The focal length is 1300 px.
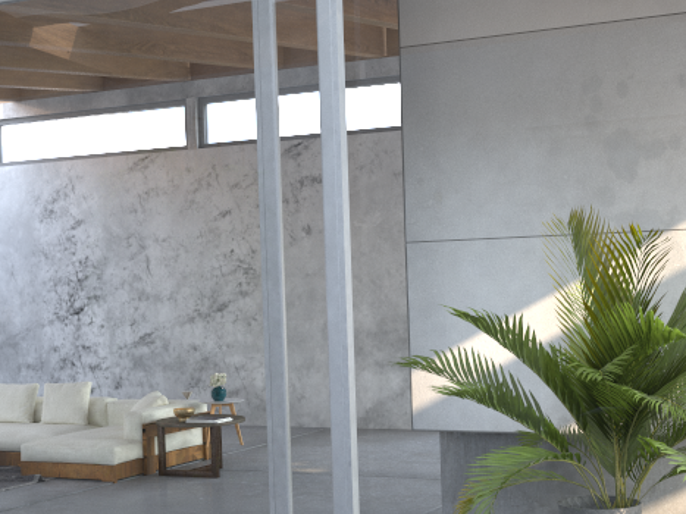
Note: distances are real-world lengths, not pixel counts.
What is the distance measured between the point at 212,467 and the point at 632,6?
2176mm

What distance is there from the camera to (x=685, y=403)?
4.06 meters

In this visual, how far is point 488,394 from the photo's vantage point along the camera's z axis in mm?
4359

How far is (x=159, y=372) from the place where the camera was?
4858mm

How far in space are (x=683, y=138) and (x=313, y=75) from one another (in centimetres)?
128

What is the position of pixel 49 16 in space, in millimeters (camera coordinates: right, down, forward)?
(-1139, -929, 5085)

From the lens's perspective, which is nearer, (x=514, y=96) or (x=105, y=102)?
(x=514, y=96)

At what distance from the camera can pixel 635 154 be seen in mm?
4141

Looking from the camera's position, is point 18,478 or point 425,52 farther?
point 18,478

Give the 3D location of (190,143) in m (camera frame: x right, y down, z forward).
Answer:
(-0.56, -0.42, 4.79)

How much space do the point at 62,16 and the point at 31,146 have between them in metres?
0.51

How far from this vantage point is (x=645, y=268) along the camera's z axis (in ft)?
13.5

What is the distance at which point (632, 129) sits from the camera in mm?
4144

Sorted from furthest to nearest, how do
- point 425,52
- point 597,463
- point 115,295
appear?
1. point 115,295
2. point 425,52
3. point 597,463

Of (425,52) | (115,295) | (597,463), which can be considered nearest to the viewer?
(597,463)

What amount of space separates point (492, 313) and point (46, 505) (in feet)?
6.57

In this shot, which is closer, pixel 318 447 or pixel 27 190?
pixel 318 447

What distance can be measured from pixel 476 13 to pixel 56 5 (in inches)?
67.2

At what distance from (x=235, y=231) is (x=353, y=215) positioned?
0.44 m

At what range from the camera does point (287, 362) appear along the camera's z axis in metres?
4.61

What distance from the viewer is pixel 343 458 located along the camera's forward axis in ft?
14.8

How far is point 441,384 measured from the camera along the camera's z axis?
14.6ft

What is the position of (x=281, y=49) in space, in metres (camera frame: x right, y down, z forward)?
(-0.22, -0.73, 4.62)
